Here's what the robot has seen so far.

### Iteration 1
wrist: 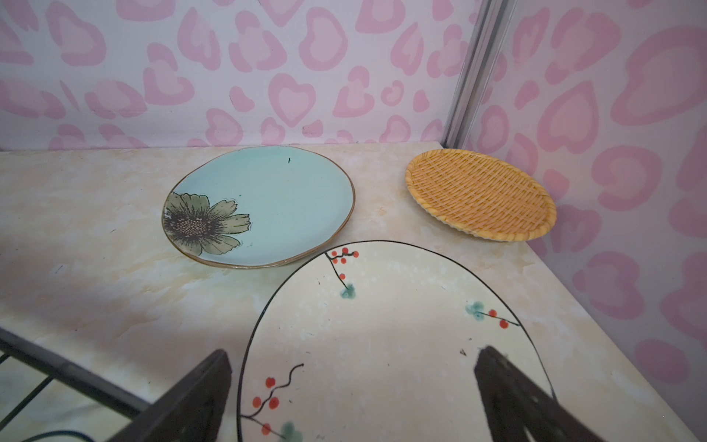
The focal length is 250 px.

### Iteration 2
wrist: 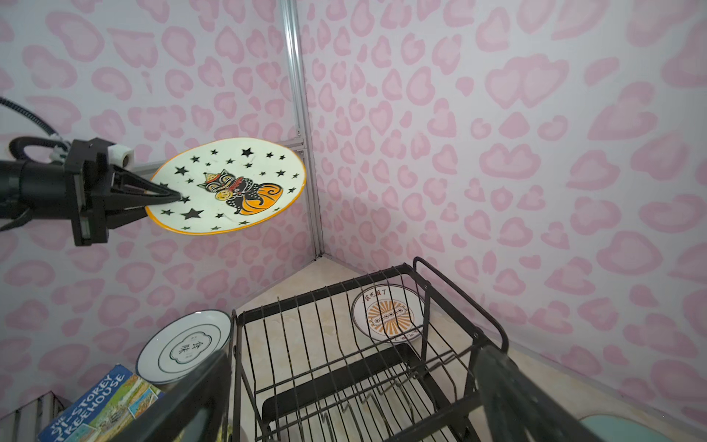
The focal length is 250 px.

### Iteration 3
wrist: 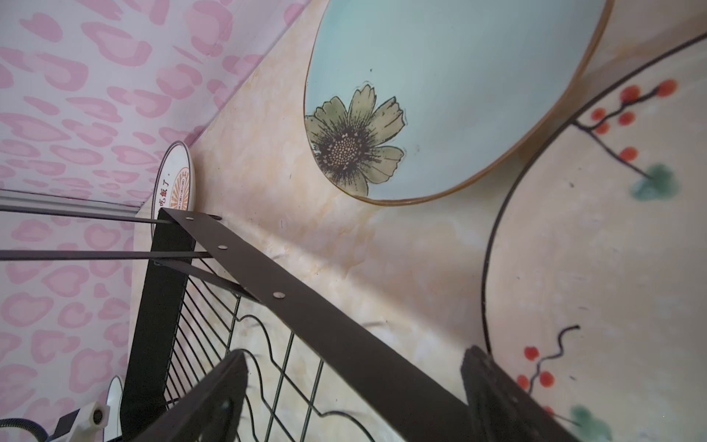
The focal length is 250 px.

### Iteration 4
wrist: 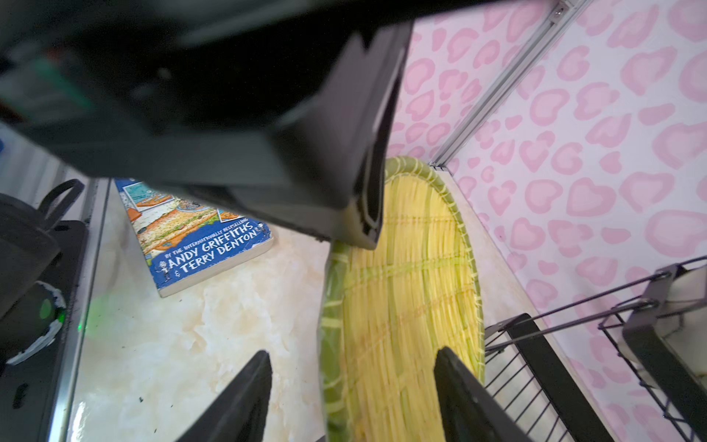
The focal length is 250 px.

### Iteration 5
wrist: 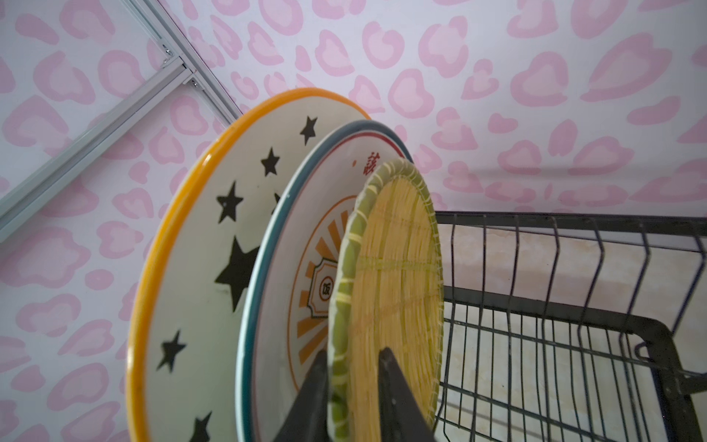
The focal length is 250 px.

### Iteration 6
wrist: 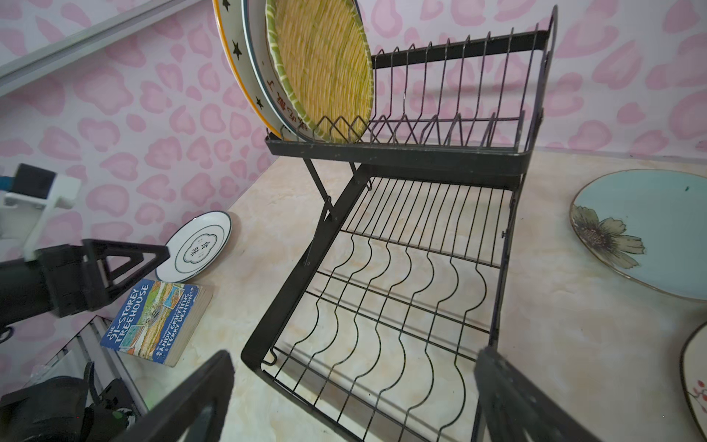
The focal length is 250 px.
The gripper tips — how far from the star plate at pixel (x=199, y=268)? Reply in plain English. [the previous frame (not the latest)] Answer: Distance from the fingertips to the star plate at pixel (x=199, y=268): 6.2 cm.
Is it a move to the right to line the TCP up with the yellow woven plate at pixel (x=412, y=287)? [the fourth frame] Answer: yes
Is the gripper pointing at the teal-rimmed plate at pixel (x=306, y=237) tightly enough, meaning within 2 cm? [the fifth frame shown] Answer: no
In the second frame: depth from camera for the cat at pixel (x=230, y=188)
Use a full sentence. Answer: The camera is separated from the cat at pixel (x=230, y=188) by 37.4 cm.
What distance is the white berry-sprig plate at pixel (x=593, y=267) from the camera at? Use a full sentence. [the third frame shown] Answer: Along the camera's viewing axis, the white berry-sprig plate at pixel (x=593, y=267) is 10.8 cm out.
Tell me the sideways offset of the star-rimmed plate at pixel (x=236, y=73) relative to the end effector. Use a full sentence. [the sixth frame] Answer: The lateral offset of the star-rimmed plate at pixel (x=236, y=73) from the gripper fingertips is 10.0 cm to the left.
